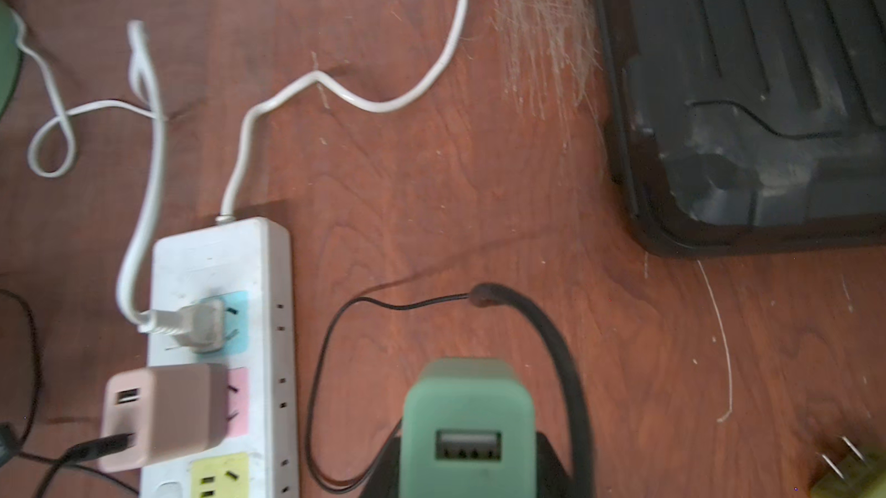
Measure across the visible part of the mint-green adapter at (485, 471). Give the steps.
True span ≈ 2.6 cm
Opposite edges: (399, 471), (535, 471)
Span in pixels = 535 - 399 = 136 px
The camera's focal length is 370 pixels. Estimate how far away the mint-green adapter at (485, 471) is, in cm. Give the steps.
Distance from the camera = focal length * true span / span in pixels = 370 * 2.6 / 136 = 7.1 cm
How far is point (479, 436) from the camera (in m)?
0.07
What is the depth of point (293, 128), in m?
0.28
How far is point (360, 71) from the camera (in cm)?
28.2
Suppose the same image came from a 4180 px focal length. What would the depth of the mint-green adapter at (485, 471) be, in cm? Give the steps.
Distance from the camera = focal length * true span / span in pixels = 4180 * 2.6 / 136 = 79.9 cm
